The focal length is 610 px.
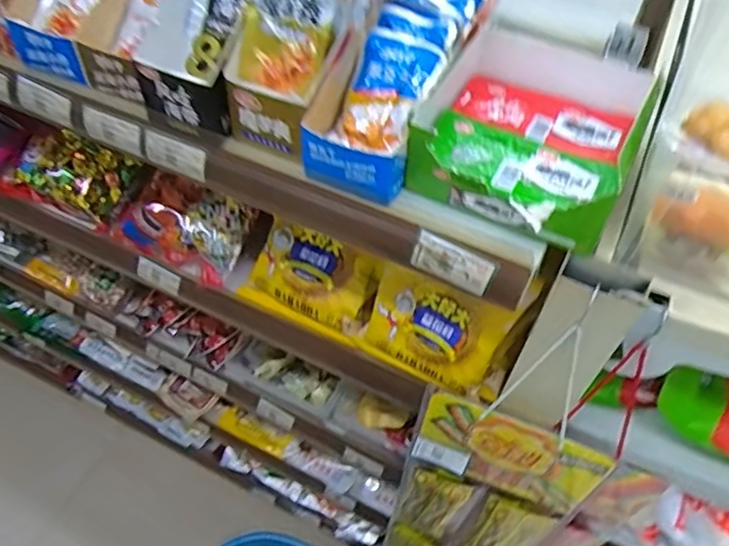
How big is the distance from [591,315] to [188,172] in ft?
1.108

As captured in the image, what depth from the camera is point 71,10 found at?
527 mm

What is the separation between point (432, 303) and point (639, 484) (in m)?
0.268

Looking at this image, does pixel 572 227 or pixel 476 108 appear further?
pixel 476 108

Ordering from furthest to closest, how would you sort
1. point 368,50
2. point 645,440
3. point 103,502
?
1. point 103,502
2. point 645,440
3. point 368,50

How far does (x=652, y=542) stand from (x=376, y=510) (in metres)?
0.455

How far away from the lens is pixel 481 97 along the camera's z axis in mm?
514

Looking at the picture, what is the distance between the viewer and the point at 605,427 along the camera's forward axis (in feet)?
1.924

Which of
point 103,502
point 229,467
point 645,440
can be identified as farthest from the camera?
point 103,502

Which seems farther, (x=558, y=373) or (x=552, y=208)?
(x=558, y=373)

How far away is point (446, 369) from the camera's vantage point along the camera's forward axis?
0.597 meters

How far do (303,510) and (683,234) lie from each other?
1060 millimetres

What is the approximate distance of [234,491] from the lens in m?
1.814

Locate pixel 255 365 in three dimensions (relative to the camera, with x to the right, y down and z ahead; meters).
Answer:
(-0.154, 0.130, 0.861)

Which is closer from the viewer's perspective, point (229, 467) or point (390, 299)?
point (390, 299)

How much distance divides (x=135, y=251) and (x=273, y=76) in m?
0.322

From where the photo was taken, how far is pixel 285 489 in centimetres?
124.9

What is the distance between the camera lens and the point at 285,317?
0.659 meters

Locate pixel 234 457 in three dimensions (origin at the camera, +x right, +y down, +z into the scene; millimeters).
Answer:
(-267, 381, 1257)

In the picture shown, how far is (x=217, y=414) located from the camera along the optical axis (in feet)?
3.655

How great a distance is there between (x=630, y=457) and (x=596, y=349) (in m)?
0.179

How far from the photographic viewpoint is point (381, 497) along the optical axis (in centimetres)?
103.1

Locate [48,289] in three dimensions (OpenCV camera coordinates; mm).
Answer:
(-484, 25, 932)
